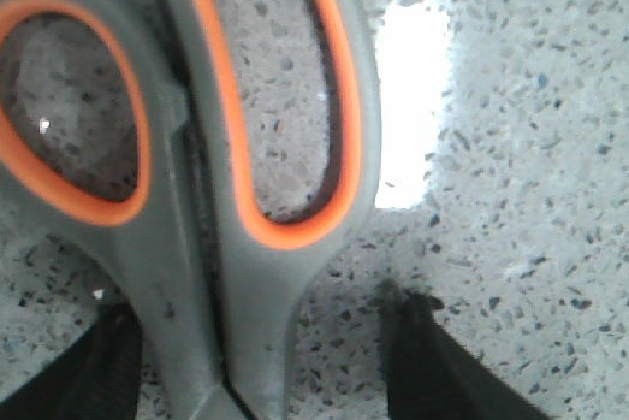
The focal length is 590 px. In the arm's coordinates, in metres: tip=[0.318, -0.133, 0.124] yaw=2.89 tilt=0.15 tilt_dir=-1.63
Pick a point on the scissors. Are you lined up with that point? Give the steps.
Scissors: at (221, 348)
Where the gripper would land: (267, 351)
Gap right in the picture ≈ -0.009 m
Gap up in the picture ≈ 0.000 m
Picture right, in the arm's axes = (cos(yaw), sin(yaw)) = (cos(2.89), sin(2.89)) = (-0.969, 0.249)
Picture up, in the arm's axes = (-sin(yaw), cos(yaw)) = (-0.249, -0.969)
Move = gap right * picture right + gap up * picture up = -0.009 * (-0.969, 0.249) + 0.000 * (-0.249, -0.969) = (0.009, -0.002) m
Target = tip + move = (0.318, -0.133) + (0.009, -0.002) = (0.327, -0.135) m
Length of the move = sqrt(0.009^2 + (-0.002)^2) = 0.009 m
Lined up (within 0.02 m)? 0.009 < 0.02, so yes
